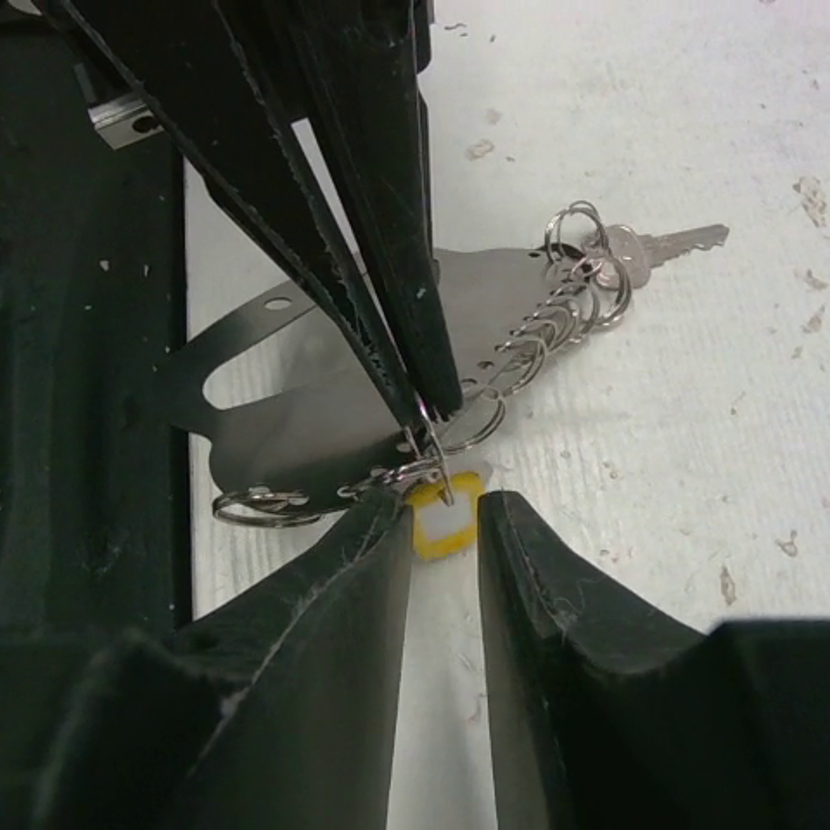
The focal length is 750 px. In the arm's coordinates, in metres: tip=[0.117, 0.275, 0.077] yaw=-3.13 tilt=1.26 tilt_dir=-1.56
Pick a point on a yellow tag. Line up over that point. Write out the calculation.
Yellow tag: pixel (443, 528)
Going straight down, the gripper lands at: (442, 575)
Gap right in the picture ≈ 0.000 m
Gap up in the picture ≈ 0.014 m
Picture right, in the arm's axes = (cos(yaw), sin(yaw)) = (cos(-3.13), sin(-3.13)) = (-1.000, -0.012)
Picture up, in the arm's axes = (-sin(yaw), cos(yaw)) = (0.012, -1.000)
Move = gap right * picture right + gap up * picture up = 0.000 * (-1.000, -0.012) + 0.014 * (0.012, -1.000) = (0.000, -0.014) m
Target = tip + move = (0.117, 0.275) + (0.000, -0.014) = (0.117, 0.261) m
Length of the move = sqrt(0.000^2 + (-0.014)^2) = 0.014 m
Already lined up (within 0.02 m)? 0.014 < 0.02, so yes
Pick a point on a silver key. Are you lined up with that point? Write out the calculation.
Silver key: pixel (642, 249)
Going straight down, the gripper lands at: (442, 575)
Gap right in the picture ≈ 0.069 m
Gap up in the picture ≈ 0.113 m
Picture right, in the arm's axes = (cos(yaw), sin(yaw)) = (cos(-3.13), sin(-3.13)) = (-1.000, -0.012)
Picture up, in the arm's axes = (-sin(yaw), cos(yaw)) = (0.012, -1.000)
Move = gap right * picture right + gap up * picture up = 0.069 * (-1.000, -0.012) + 0.113 * (0.012, -1.000) = (-0.068, -0.114) m
Target = tip + move = (0.117, 0.275) + (-0.068, -0.114) = (0.049, 0.161) m
Length of the move = sqrt((-0.068)^2 + (-0.114)^2) = 0.133 m
Lined up (within 0.02 m)? 0.133 >= 0.02, so no
